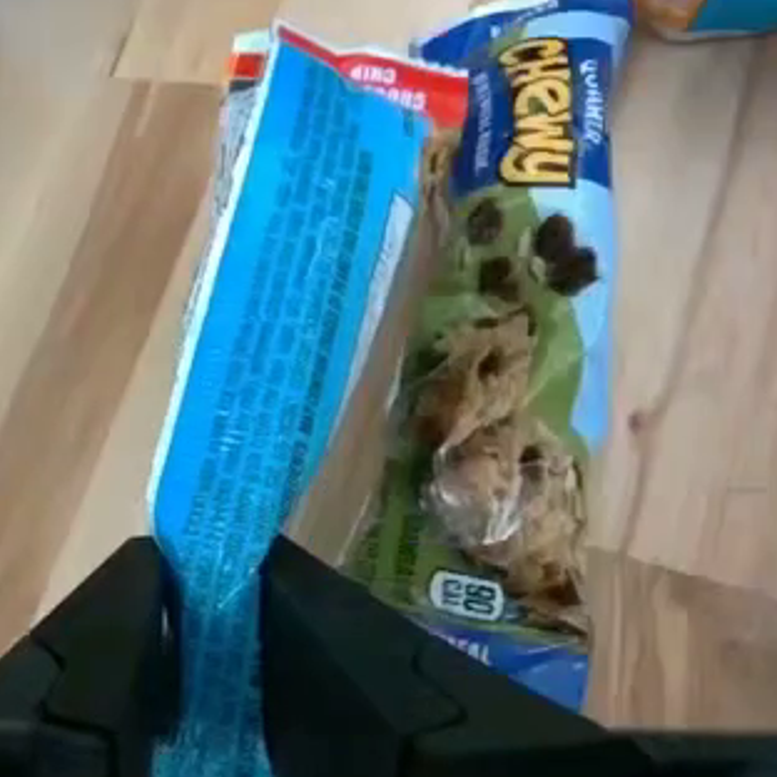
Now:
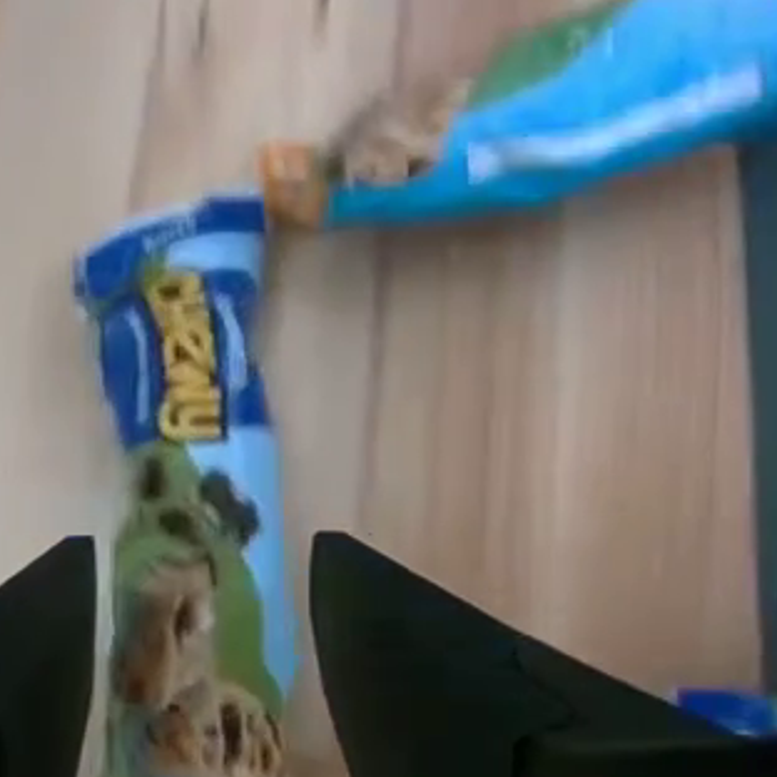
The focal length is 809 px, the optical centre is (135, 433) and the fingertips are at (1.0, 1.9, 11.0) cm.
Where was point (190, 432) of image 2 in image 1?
[536, 177]
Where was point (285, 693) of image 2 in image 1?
[592, 451]
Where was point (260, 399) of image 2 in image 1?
[606, 164]
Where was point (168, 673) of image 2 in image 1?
[466, 410]
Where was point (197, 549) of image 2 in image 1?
[512, 304]
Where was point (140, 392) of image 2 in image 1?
[480, 144]
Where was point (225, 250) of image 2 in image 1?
[591, 26]
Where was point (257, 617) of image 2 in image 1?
[575, 374]
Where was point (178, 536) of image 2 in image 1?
[489, 294]
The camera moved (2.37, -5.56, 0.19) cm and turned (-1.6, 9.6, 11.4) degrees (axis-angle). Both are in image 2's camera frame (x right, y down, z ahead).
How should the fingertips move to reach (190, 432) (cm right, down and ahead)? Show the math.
Same point in image 1: (536, 177)
Lens distortion: small
Corrected for the turn = (536, 177) rotated by (1.6, -9.6, -11.4) degrees = (326, 110)
Shift in y = 110 - 432 = -322 px
Pixels from centre = 110 - 433 = -323 px
Depth = (focal length × move down - pixels from centre × move ahead) / shift = (809 × (-5.56) - (-323) × 0.19) / (-322) = (-4498.04 - (-61.37)) / (-322) = -4436.67 / (-322) = 13.8 cm
Right of the camera = (x - centre x) × depth / focal length = (190 - 135) × 13.8 / 809 = 0.9 cm
Down from the camera = (y - centre y) × depth / focal length = (432 - 433) × 13.8 / 809 = 0.0 cm
From the fingertips = (right, down, depth) - fingertips = (0.9, 0.0, 13.8) - (1.0, 1.9, 11.0) = (-0.1, -1.9, 2.8) cm
Between the fingers? no
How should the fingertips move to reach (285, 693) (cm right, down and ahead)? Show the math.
Same point in image 1: (592, 451)
Lens distortion: small
Corrected for the turn = (592, 451) rotated by (1.6, -9.6, -11.4) degrees = (421, 357)
Shift in y = 357 - 693 = -336 px
Pixels from centre = 357 - 433 = -76 px
Depth = (focal length × move down - pixels from centre × move ahead) / shift = (809 × (-5.56) - (-76) × 0.19) / (-336) = (-4498.04 - (-14.44)) / (-336) = -4483.6 / (-336) = 13.3 cm
Right of the camera = (x - centre x) × depth / focal length = (285 - 135) × 13.3 / 809 = 2.5 cm
Down from the camera = (y - centre y) × depth / focal length = (693 - 433) × 13.3 / 809 = 4.3 cm
From the fingertips = (right, down, depth) - fingertips = (2.5, 4.3, 13.3) - (1.0, 1.9, 11.0) = (1.5, 2.4, 2.3) cm
Between the fingers? no
